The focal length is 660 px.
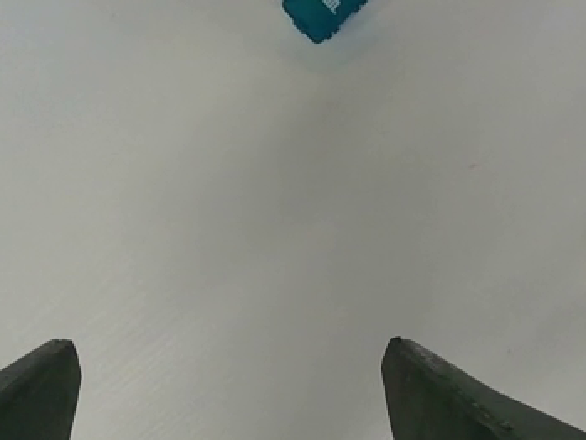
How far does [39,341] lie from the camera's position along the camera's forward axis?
343 millimetres

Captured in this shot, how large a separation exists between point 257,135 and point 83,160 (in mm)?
97

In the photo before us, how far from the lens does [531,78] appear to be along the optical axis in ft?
1.12

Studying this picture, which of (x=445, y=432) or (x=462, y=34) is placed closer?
(x=445, y=432)

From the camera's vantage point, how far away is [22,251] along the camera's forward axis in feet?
1.16

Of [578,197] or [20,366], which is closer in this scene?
[20,366]

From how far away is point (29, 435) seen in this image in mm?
108

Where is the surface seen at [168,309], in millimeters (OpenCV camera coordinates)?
(-65, 47, 339)

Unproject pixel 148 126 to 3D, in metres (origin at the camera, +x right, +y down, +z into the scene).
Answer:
(-0.079, -0.050, 0.356)

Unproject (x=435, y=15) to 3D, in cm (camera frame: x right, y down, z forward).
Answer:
(7.1, -10.3, 35.0)

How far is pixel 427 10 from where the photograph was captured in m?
0.35

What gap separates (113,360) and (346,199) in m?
0.15

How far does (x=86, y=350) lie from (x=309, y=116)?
0.17 m

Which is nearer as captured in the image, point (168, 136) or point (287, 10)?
point (287, 10)

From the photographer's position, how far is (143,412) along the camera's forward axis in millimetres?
332

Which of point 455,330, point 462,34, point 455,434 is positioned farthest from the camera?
point 462,34

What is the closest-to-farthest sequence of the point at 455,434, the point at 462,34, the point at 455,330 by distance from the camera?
1. the point at 455,434
2. the point at 455,330
3. the point at 462,34

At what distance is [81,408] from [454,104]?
249 mm

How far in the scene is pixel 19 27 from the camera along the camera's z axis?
373 mm

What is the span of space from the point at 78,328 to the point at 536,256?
0.24 metres

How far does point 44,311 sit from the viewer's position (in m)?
0.35

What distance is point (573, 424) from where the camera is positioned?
0.31 m

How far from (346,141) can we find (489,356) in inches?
5.02
